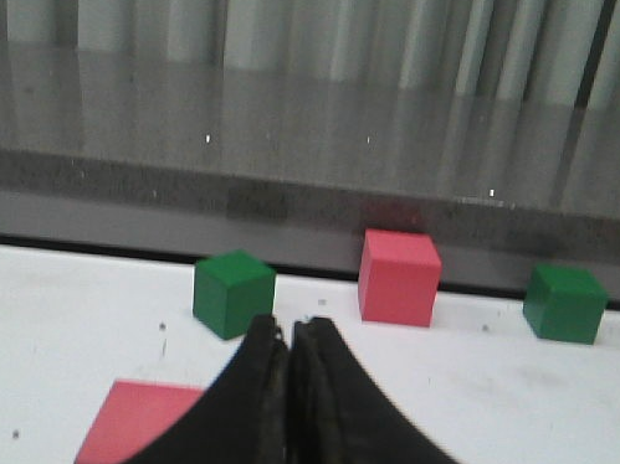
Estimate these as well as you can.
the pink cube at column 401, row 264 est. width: 6.9 cm
